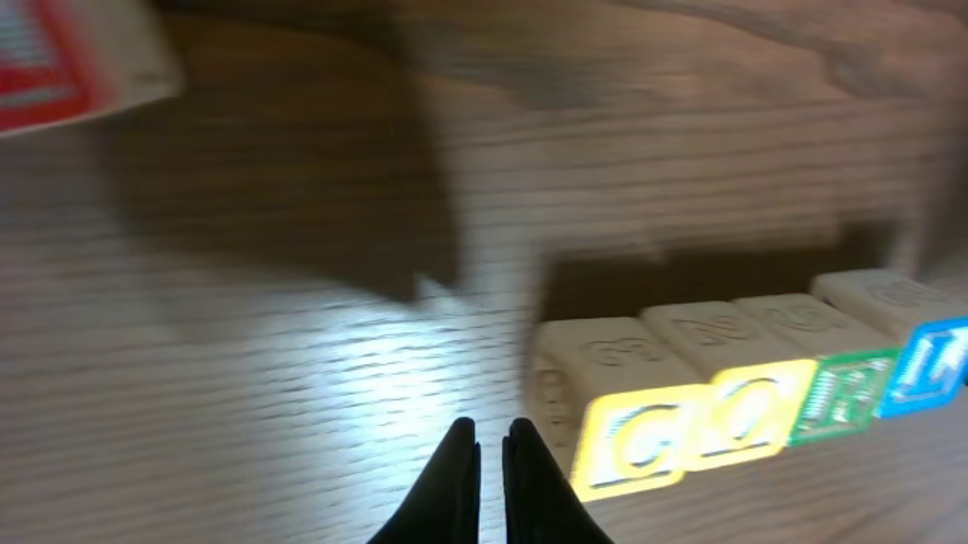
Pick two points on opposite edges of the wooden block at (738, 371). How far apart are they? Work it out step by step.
Real span ≈ 4.0 cm
Edges: (718, 302), (763, 456)
Span in pixels = √((763 − 718)² + (456 − 302)²) = 160 px
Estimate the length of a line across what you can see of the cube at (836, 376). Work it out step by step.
Real span ≈ 3.9 cm
Edges: (805, 295), (858, 431)
Span in pixels = √((858 − 805)² + (431 − 295)²) = 146 px
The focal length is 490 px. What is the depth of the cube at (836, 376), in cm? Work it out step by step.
Distance from the camera = focal length × real span / span in pixels = 490 × 3.9 / 146 = 13.1 cm
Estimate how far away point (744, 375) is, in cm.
11.0
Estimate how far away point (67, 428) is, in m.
0.10
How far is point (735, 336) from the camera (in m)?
0.12
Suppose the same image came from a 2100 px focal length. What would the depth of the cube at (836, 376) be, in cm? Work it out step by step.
Distance from the camera = focal length × real span / span in pixels = 2100 × 3.9 / 146 = 56.1 cm
